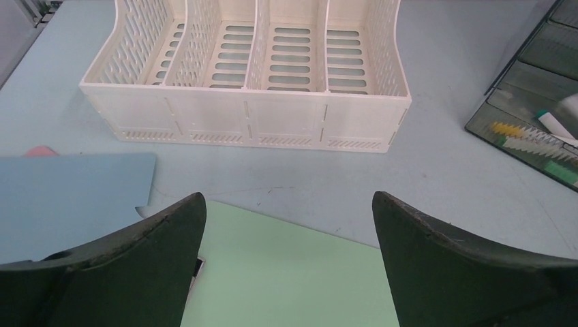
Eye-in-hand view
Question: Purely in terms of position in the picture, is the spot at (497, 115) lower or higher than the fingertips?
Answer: higher

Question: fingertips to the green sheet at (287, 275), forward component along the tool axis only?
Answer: 1.3 cm

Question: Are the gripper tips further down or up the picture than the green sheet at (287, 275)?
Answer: up

